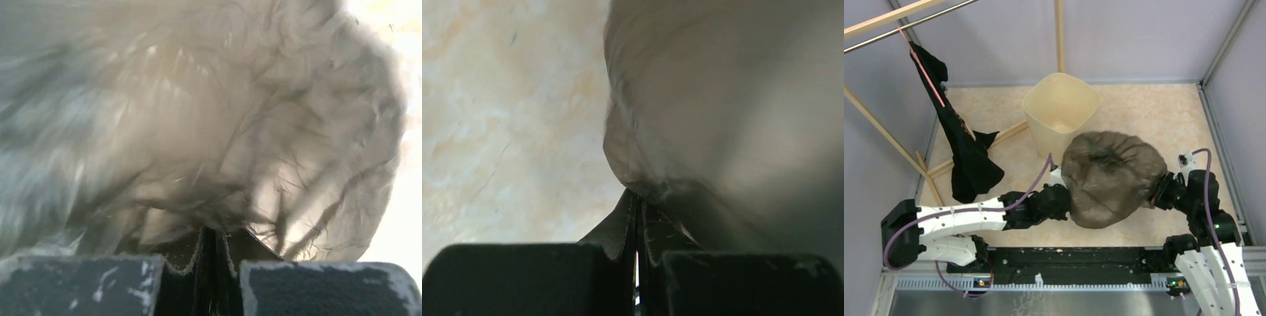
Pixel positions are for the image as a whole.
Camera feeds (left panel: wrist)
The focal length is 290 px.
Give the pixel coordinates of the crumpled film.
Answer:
(193, 125)

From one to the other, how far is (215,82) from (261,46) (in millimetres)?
42

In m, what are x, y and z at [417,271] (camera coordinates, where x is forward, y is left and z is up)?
(0.218, -0.165, -0.090)

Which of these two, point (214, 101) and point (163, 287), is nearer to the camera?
point (163, 287)

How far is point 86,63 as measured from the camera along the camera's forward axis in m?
0.220

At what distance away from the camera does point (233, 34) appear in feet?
0.656

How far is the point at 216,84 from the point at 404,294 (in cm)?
18.1

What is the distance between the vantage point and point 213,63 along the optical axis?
0.200 m

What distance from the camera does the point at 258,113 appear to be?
19.1 cm

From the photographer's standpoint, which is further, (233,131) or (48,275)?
(233,131)

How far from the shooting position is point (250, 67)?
0.642 feet

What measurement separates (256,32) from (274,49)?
17 millimetres

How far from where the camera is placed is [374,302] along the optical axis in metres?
0.029

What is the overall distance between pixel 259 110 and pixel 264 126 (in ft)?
0.039

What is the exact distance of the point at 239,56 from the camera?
0.198 metres

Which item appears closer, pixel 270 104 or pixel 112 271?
pixel 112 271

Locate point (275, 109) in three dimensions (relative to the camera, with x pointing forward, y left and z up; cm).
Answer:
(19.1, -4.4, 3.3)

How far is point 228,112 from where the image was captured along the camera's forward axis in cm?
19.3
